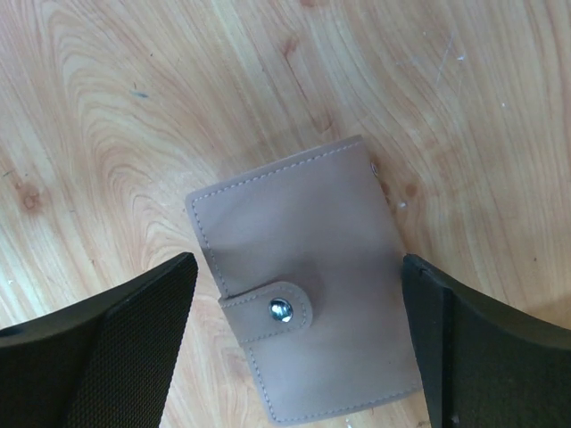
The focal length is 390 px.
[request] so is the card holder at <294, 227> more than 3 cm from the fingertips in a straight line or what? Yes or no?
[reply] no
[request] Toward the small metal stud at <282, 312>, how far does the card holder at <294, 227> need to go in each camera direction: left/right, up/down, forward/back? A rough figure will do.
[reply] left by 0 cm, down by 3 cm, forward by 0 cm
